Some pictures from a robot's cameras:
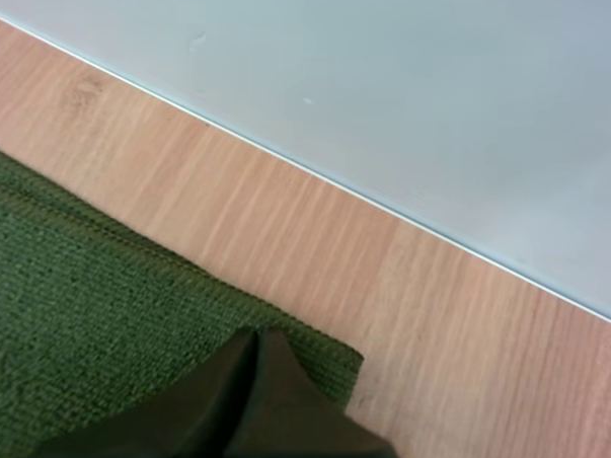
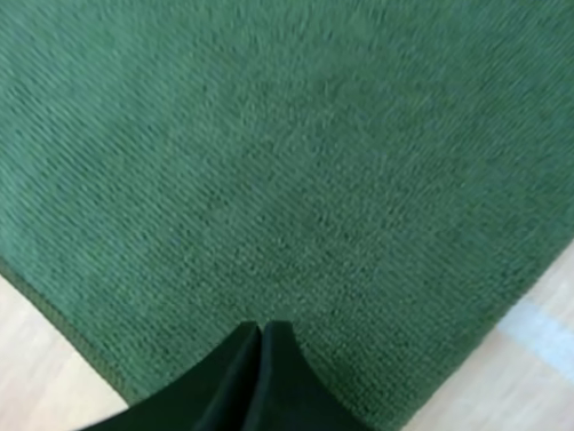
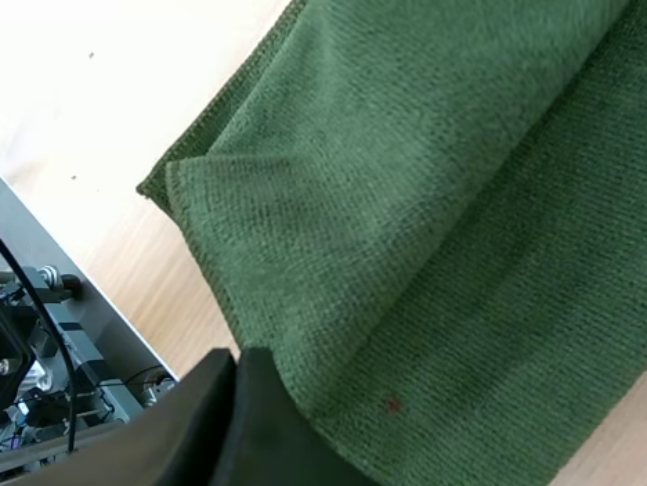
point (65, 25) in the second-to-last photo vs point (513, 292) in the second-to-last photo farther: point (65, 25) in the second-to-last photo
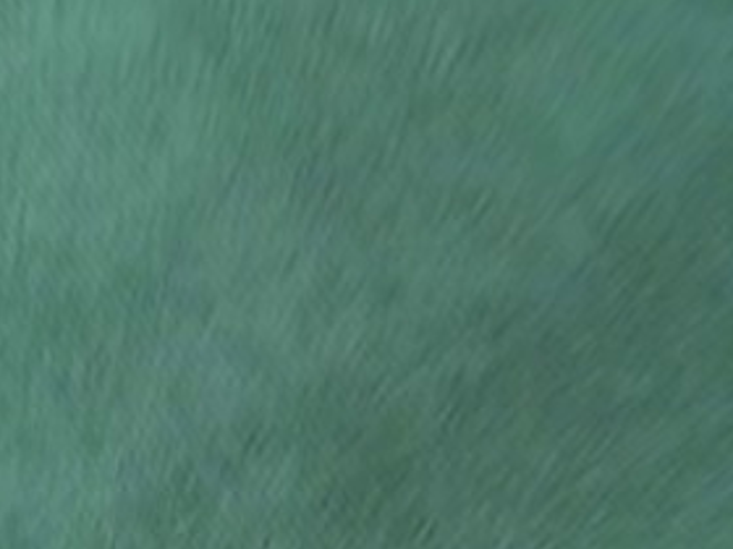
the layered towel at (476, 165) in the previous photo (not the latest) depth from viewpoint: 0.177 m
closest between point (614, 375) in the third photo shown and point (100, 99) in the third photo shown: point (614, 375) in the third photo shown
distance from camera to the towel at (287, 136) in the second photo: 0.128 m
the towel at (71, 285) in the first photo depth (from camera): 0.119 m
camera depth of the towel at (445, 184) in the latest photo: 0.148 m
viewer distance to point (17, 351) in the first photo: 0.112 m
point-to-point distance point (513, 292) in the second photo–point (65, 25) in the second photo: 0.153 m
